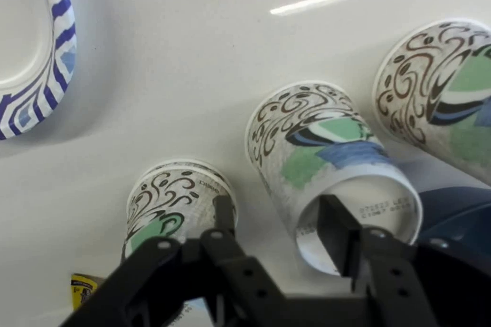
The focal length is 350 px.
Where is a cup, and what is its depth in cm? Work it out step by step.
Position in the image: (316, 152)
Opposite edges: (274, 204), (381, 146)
Apparent size = √((381 − 274)² + (204 − 146)²) = 122 px
Physical size ≈ 5.9 cm
Depth = focal length × physical size ÷ apparent size = 350 × 5.9 ÷ 122 = 16.9 cm
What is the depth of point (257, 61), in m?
0.237
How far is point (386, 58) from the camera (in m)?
0.236
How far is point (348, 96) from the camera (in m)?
0.249
